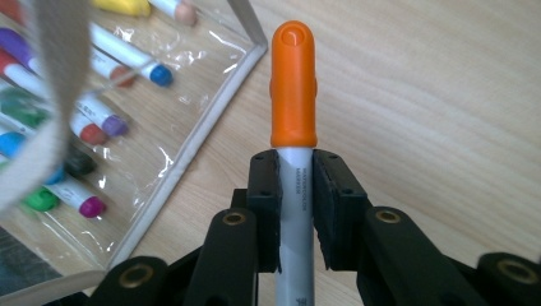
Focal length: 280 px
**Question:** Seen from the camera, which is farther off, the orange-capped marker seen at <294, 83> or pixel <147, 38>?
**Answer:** Pixel <147, 38>.

